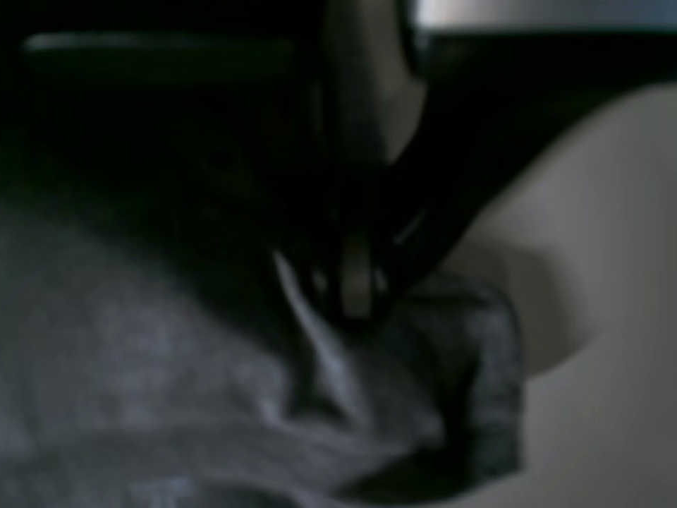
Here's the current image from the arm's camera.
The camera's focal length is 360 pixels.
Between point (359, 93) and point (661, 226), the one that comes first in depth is point (359, 93).
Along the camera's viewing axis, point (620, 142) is 0.161m out.
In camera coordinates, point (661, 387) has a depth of 0.164m.
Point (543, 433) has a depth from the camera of 0.152m.
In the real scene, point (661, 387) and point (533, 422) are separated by 0.068m, point to point.
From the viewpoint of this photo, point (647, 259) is 0.164m away.
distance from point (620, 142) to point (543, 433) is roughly 0.131m
